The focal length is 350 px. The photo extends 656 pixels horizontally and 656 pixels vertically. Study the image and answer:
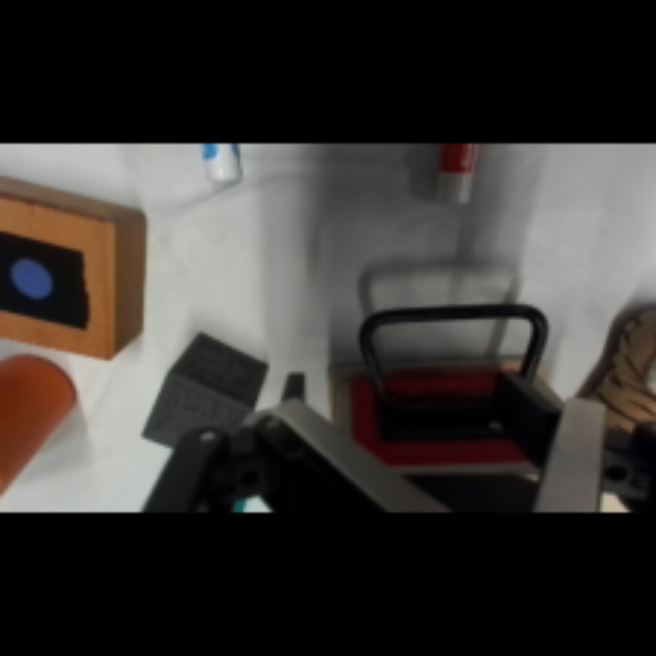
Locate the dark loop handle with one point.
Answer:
(452, 326)

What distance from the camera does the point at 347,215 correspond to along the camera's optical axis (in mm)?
222

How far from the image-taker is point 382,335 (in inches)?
10.01

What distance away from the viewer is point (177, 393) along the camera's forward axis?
217mm

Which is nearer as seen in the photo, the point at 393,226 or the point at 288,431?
the point at 288,431

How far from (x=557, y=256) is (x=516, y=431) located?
15.5cm

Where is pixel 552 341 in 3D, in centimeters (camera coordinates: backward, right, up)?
(-25.2, 15.9, -0.6)

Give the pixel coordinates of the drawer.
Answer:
(458, 426)

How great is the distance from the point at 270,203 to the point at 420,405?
15.4cm

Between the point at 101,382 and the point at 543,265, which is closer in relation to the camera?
the point at 543,265

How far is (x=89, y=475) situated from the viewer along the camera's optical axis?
316 millimetres

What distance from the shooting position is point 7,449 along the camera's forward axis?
0.694 ft

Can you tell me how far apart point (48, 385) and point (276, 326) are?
170 millimetres

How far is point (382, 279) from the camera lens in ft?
0.780

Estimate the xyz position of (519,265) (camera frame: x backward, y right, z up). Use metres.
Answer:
(-0.232, 0.125, 0.044)

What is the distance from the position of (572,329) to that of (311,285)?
7.28 inches

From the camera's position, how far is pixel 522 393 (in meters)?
0.123

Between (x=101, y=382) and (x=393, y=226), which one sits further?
(x=101, y=382)

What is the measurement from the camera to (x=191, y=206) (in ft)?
0.726
